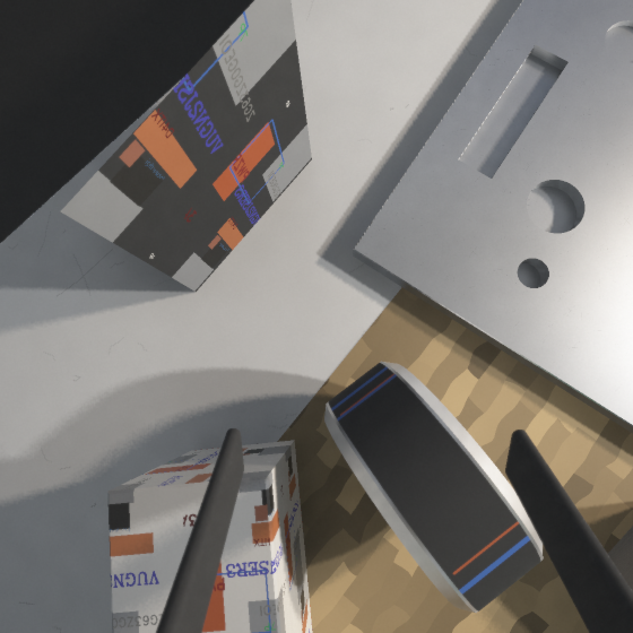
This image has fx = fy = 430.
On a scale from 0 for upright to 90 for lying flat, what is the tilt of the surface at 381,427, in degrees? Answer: 50 degrees
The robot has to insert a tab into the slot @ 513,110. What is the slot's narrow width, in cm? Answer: 2 centimetres
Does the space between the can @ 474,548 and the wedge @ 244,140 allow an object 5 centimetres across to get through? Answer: yes
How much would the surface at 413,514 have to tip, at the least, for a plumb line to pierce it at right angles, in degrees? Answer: 5 degrees
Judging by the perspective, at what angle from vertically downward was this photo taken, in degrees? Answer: 9 degrees
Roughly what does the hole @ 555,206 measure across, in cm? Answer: 3 centimetres
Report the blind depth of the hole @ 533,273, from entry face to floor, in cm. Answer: 1 centimetre
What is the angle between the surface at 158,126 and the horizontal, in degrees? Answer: 90 degrees
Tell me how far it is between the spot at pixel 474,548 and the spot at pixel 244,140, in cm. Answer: 16 centimetres
